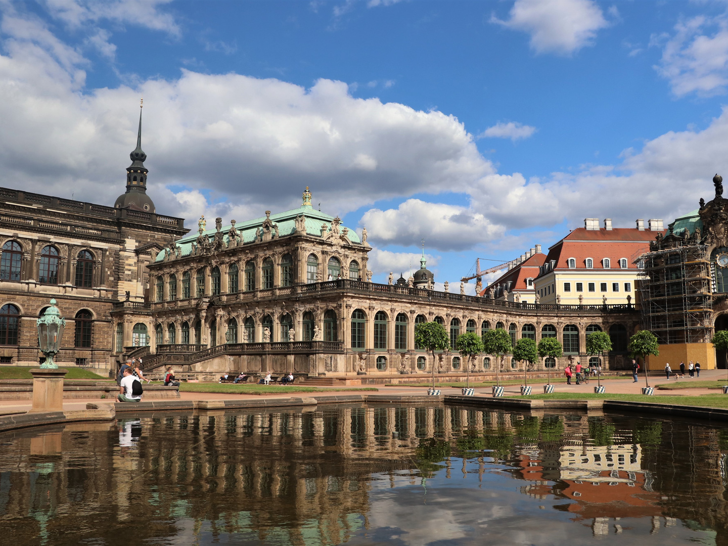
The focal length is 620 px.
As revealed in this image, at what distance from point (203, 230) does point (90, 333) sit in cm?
1773

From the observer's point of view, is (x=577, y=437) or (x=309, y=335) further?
(x=309, y=335)

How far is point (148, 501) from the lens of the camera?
1009cm

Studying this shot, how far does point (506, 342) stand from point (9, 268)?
52543 millimetres

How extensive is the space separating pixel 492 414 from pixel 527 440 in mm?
8500

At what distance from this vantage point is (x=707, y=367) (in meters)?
67.5

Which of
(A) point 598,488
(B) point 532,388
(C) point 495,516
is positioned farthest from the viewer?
(B) point 532,388

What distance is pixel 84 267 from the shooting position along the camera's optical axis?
239 feet

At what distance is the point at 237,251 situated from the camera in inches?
2716

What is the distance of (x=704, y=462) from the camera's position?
1375cm

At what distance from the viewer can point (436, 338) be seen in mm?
54199

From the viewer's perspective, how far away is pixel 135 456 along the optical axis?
47.2 ft

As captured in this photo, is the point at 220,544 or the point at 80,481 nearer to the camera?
the point at 220,544

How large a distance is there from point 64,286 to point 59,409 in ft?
175

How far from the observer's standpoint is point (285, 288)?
206 ft

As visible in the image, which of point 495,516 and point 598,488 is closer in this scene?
point 495,516

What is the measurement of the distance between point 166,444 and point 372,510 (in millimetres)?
8647

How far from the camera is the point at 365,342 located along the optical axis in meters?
57.7

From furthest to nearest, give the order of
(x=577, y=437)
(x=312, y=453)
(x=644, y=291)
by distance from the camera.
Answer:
(x=644, y=291)
(x=577, y=437)
(x=312, y=453)

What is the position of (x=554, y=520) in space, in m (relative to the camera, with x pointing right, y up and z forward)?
(2.79, -3.62, 9.06)

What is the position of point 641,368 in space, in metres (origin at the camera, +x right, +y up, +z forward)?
(32.25, -11.09, 71.99)

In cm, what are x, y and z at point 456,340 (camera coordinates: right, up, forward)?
(880, -641, 5884)

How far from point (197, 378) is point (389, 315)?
18.9 meters
